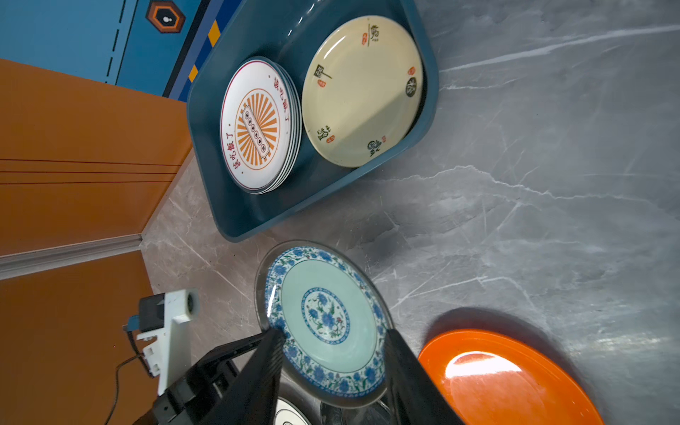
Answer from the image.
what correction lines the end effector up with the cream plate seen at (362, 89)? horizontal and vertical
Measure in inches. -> 1.6 in to the right, then 3.0 in up
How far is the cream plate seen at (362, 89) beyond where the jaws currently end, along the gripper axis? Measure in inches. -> roughly 9.7 in
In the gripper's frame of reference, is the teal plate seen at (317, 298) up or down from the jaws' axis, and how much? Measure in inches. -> 3.1 in down
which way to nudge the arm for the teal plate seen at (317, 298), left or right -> left
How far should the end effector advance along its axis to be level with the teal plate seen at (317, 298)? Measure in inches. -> roughly 3.7 in
